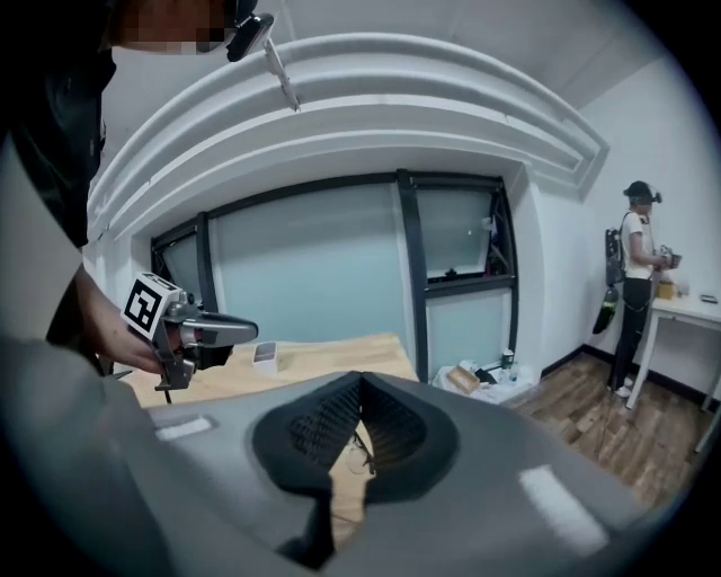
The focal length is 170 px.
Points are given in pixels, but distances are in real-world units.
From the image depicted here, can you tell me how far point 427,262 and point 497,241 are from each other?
750 mm

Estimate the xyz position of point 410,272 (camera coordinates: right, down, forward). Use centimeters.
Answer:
(35.4, -10.9, 119.4)

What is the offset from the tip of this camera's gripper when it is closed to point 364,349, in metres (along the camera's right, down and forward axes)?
(0.021, 0.227, 0.630)

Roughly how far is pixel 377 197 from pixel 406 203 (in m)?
0.23

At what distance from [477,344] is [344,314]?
1.21m

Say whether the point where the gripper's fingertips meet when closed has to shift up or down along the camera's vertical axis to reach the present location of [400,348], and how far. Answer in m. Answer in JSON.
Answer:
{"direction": "down", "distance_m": 0.214}

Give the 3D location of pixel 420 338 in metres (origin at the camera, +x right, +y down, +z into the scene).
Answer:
(0.443, 0.383, 1.206)

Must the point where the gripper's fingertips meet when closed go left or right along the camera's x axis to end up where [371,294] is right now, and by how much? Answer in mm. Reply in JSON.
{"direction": "right", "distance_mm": 82}

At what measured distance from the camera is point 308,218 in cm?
123.7

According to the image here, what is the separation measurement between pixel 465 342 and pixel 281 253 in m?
1.72

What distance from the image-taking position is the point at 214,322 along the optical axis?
0.18 meters

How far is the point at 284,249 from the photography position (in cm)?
125.8

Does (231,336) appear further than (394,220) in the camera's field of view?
No

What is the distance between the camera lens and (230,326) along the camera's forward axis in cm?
19.4

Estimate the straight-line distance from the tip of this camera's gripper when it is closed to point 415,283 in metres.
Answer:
1.14

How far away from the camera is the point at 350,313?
1.30m

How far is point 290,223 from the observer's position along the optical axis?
4.071 ft

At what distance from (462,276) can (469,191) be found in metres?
0.81

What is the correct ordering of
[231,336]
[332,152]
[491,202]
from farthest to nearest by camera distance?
1. [491,202]
2. [332,152]
3. [231,336]

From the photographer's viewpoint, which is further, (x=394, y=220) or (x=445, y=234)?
(x=445, y=234)

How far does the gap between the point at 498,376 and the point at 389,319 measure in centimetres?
115.5

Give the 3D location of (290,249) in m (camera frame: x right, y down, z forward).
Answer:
(-0.556, -0.295, 1.258)

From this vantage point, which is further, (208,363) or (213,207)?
(213,207)

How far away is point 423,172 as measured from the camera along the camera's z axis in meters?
1.14

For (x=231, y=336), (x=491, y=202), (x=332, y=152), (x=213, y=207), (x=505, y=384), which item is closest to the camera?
(x=231, y=336)

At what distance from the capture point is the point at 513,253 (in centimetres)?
119.0

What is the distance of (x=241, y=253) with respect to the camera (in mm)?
1266
